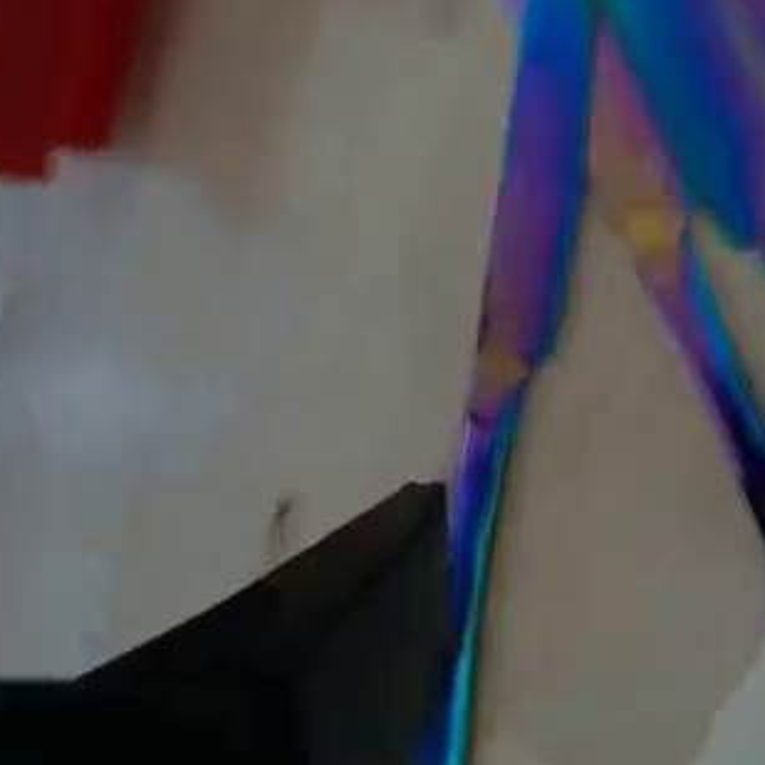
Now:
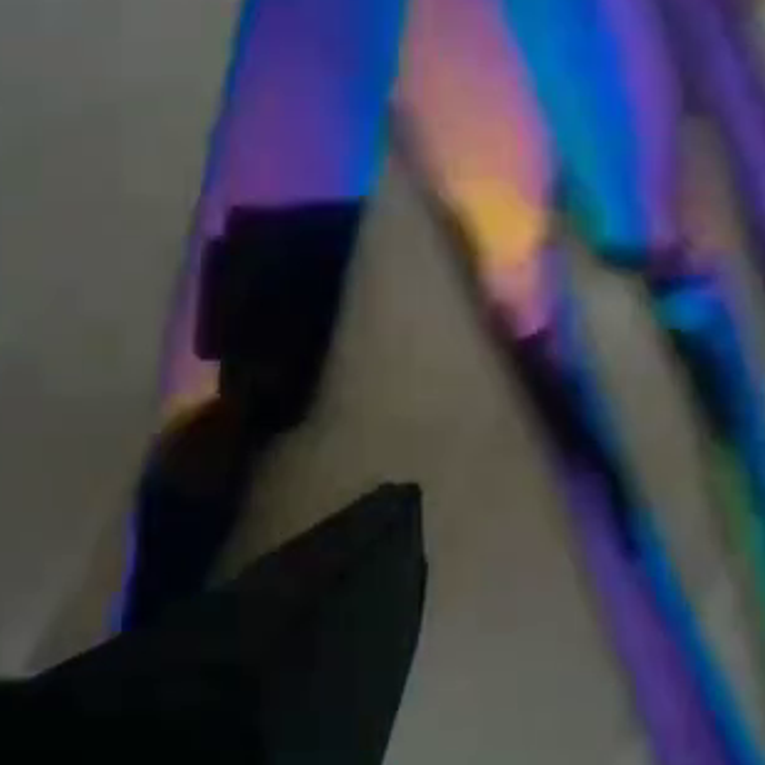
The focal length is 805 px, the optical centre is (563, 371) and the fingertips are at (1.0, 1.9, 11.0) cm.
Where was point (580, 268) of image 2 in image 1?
[712, 252]
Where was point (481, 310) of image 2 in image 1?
[646, 290]
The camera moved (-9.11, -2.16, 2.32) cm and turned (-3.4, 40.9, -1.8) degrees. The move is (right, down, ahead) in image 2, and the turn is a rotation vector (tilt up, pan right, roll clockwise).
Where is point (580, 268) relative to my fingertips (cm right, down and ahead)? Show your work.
Same point in image 1: (712, 252)
Lens distortion: small
With the camera's turn undone = (712, 252) rotated by (3.4, -40.9, 1.8) degrees = (94, 175)
Shift in x = 94 - 580 = -486 px
Pixels from centre = 94 - 563 = -469 px
Depth = (focal length · move right - pixels from centre · move ahead) / shift = (805 · (-9.11) - (-469) · 2.32) / (-486) = (-7333.55 - (-1088.08)) / (-486) = -6245.47 / (-486) = 12.9 cm
Right of the camera = (x - centre x) · depth / focal length = (580 - 563) · 12.9 / 805 = 0.3 cm
Down from the camera = (y - centre y) · depth / focal length = (268 - 371) · 12.9 / 805 = -1.7 cm
Offset = (right, down, depth) - fingertips = (0.3, -1.7, 12.9) - (1.0, 1.9, 11.0) = (-0.7, -3.6, 1.9) cm
Between the fingers? no
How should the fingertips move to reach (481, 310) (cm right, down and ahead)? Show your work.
Same point in image 1: (646, 290)
Lens distortion: small
With the camera's turn undone = (646, 290) rotated by (3.4, -40.9, 1.8) degrees = (1, 209)
Shift in x = 1 - 481 = -480 px
Pixels from centre = 1 - 563 = -562 px
Depth = (focal length · move right - pixels from centre · move ahead) / shift = (805 · (-9.11) - (-562) · 2.32) / (-480) = (-7333.55 - (-1303.84)) / (-480) = -6029.71 / (-480) = 12.6 cm
Right of the camera = (x - centre x) · depth / focal length = (481 - 563) · 12.6 / 805 = -1.3 cm
Down from the camera = (y - centre y) · depth / focal length = (310 - 371) · 12.6 / 805 = -1.0 cm
Offset = (right, down, depth) - fingertips = (-1.3, -1.0, 12.6) - (1.0, 1.9, 11.0) = (-2.3, -2.9, 1.6) cm
Between the fingers? no
